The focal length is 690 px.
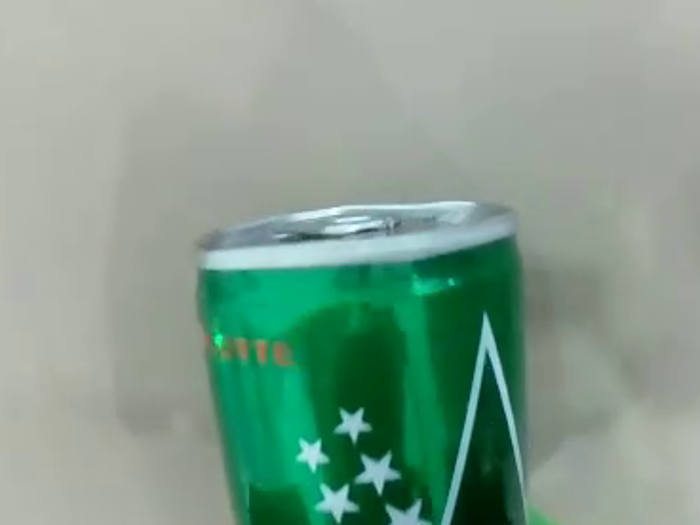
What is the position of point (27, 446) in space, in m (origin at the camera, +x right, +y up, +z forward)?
(-0.085, -0.047, 0.161)

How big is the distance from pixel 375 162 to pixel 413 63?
0.023 m

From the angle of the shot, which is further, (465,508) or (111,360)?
(111,360)

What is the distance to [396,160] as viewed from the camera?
0.145m

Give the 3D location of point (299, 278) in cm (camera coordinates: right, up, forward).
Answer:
(-0.6, -0.2, 8.2)

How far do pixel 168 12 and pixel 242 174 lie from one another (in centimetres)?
4.2

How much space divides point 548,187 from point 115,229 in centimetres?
9.8

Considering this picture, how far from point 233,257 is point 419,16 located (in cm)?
8.3

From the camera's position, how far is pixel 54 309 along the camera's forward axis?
0.156 meters

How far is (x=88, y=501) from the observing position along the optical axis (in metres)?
0.161

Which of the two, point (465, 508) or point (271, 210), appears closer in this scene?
point (465, 508)

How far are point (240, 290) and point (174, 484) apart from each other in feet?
0.306

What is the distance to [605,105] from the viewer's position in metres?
0.140

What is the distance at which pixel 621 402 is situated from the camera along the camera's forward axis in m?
0.147

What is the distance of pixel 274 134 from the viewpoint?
14.7 centimetres

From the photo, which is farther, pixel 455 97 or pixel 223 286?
pixel 455 97

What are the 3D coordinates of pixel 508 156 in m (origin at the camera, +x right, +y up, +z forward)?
(0.034, 0.023, 0.143)

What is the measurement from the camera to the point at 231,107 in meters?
0.147

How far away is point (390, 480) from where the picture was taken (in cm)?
8.5

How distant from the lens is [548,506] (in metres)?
0.151

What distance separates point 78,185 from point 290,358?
0.093 metres
